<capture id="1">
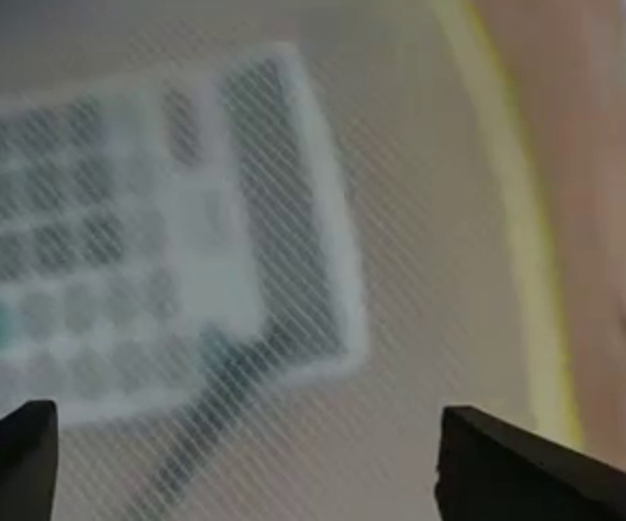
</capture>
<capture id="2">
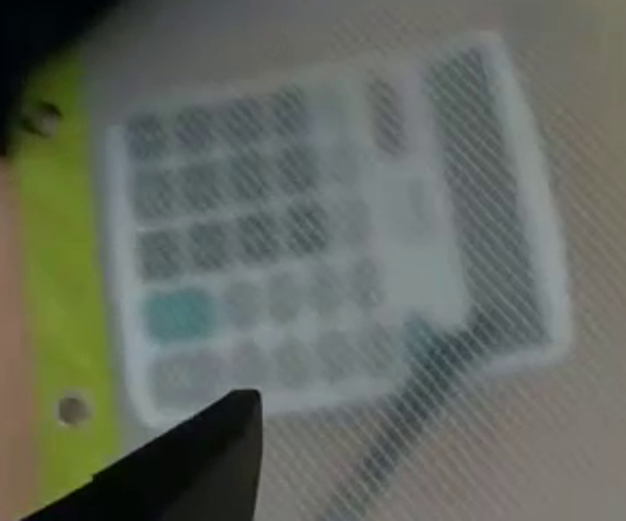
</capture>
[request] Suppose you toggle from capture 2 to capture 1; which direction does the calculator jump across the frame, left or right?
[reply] Left.
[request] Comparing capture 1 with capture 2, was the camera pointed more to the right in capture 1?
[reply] Yes.
